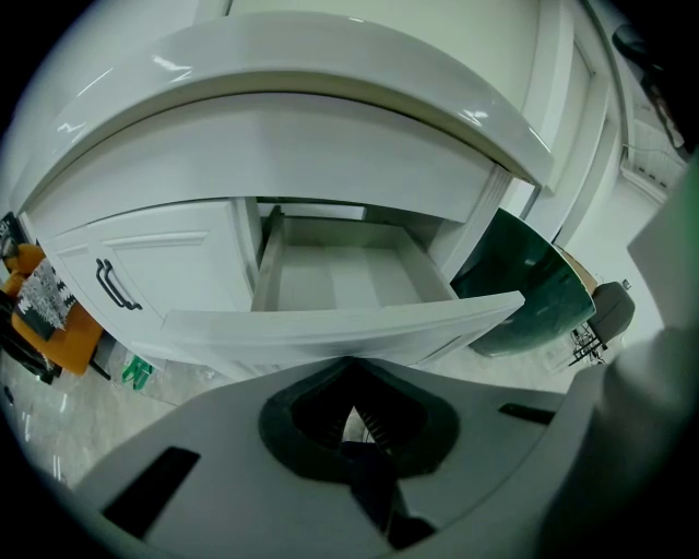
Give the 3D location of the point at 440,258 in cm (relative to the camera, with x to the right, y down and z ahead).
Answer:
(15.3, -3.2, 25.7)

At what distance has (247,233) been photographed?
0.535 feet

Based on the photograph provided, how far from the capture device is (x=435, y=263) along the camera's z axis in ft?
0.872

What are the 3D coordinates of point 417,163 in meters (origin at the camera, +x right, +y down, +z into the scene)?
(0.066, -0.111, 0.135)

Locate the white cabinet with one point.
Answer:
(142,272)

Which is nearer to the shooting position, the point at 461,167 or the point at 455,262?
the point at 461,167

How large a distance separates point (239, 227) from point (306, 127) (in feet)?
0.391

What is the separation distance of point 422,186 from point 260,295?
203 millimetres

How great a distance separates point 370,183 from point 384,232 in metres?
0.183

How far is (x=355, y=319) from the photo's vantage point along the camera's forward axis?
0.094 m

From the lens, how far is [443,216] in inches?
7.32

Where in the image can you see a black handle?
(115, 286)

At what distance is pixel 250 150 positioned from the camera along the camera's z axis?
102 mm

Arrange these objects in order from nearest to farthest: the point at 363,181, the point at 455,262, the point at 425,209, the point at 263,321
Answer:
the point at 263,321, the point at 363,181, the point at 425,209, the point at 455,262

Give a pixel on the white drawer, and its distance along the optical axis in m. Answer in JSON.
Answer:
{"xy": [340, 323], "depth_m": 0.092}

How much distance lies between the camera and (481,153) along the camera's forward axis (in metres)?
0.128

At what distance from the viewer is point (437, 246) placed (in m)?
0.260

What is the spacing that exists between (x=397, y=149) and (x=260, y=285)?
189 mm

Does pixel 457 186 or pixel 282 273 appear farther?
pixel 282 273

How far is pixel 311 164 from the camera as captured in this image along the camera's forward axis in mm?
123
